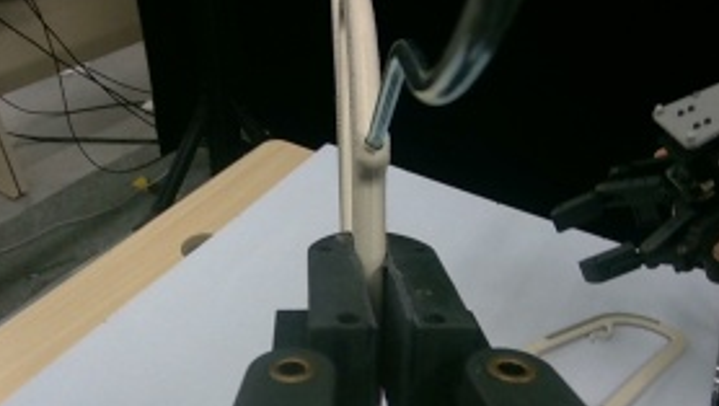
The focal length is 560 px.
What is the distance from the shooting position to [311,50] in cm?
134.8

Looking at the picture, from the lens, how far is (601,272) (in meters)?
0.435

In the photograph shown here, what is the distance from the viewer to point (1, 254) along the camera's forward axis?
1493 mm

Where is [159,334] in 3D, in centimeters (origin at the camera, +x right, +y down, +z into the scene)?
(-18.8, 12.3, 50.5)

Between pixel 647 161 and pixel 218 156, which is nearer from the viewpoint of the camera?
pixel 647 161

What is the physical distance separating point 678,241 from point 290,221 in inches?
15.30

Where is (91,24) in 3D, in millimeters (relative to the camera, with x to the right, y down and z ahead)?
(-805, -537, 1655)

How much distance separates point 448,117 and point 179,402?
2.970ft

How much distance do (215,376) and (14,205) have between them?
1539 millimetres

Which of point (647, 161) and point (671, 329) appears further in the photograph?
point (671, 329)

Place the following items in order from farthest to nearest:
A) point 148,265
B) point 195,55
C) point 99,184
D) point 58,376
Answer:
point 99,184, point 195,55, point 148,265, point 58,376

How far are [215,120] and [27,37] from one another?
1.832 ft

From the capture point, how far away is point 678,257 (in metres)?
0.424

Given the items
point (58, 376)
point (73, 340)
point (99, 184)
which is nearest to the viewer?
point (58, 376)

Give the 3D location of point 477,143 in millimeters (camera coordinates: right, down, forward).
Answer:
(245, -124, 1209)

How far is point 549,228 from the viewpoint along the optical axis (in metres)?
0.672

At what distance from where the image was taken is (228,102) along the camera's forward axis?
1.579 m

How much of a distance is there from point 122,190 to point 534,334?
5.088 feet

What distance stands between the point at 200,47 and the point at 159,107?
21.1cm

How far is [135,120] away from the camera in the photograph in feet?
6.969

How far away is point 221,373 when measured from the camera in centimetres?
47.6

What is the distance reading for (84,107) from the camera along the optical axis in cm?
218.8

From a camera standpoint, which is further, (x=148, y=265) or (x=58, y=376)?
(x=148, y=265)
